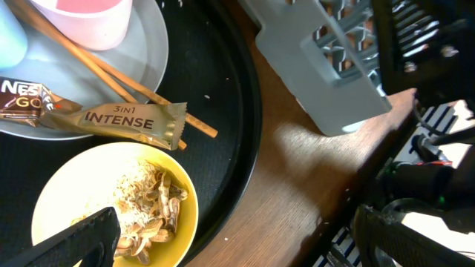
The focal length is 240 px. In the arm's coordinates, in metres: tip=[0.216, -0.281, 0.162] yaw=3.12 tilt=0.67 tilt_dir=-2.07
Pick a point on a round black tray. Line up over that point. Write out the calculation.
Round black tray: at (210, 78)
Going straight down, the gripper lands at: (188, 188)
Gap right in the image ≈ 0.027 m
Gap up in the image ≈ 0.119 m
Image right, in the arm's axes = (cos(yaw), sin(yaw)) = (cos(3.12), sin(3.12)) = (-1.000, 0.022)
Image up, in the arm's axes = (-sin(yaw), cos(yaw)) = (-0.022, -1.000)
Move = gap right · image right + gap up · image up = 0.027 · (-1.000, 0.022) + 0.119 · (-0.022, -1.000) = (-0.030, -0.118) m
Goal = tip + move = (0.216, -0.281) + (-0.030, -0.118) = (0.186, -0.399) m
Distance to move = √((-0.030)² + (-0.118)²) = 0.122 m
Already lined up (within 0.02 m)? 0.122 ≥ 0.02, so no
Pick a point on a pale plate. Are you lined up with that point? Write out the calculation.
Pale plate: at (50, 67)
Going straight down, the gripper lands at: (188, 188)
Gap right in the image ≈ -0.125 m
Gap up in the image ≈ 0.109 m
Image right, in the arm's axes = (cos(yaw), sin(yaw)) = (cos(3.12), sin(3.12)) = (-1.000, 0.022)
Image up, in the arm's axes = (-sin(yaw), cos(yaw)) = (-0.022, -1.000)
Move = gap right · image right + gap up · image up = -0.125 · (-1.000, 0.022) + 0.109 · (-0.022, -1.000) = (0.123, -0.112) m
Goal = tip + move = (0.216, -0.281) + (0.123, -0.112) = (0.339, -0.393) m
Distance to move = √(0.123² + (-0.112)²) = 0.166 m
Lined up (within 0.02 m)? 0.166 ≥ 0.02, so no
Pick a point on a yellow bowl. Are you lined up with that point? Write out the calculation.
Yellow bowl: at (82, 181)
Going straight down, the gripper lands at: (188, 188)
Gap right in the image ≈ -0.087 m
Gap up in the image ≈ 0.006 m
Image right, in the arm's axes = (cos(yaw), sin(yaw)) = (cos(3.12), sin(3.12)) = (-1.000, 0.022)
Image up, in the arm's axes = (-sin(yaw), cos(yaw)) = (-0.022, -1.000)
Move = gap right · image right + gap up · image up = -0.087 · (-1.000, 0.022) + 0.006 · (-0.022, -1.000) = (0.087, -0.008) m
Goal = tip + move = (0.216, -0.281) + (0.087, -0.008) = (0.303, -0.289) m
Distance to move = √(0.087² + (-0.008)²) = 0.087 m
Lined up (within 0.02 m)? 0.087 ≥ 0.02, so no
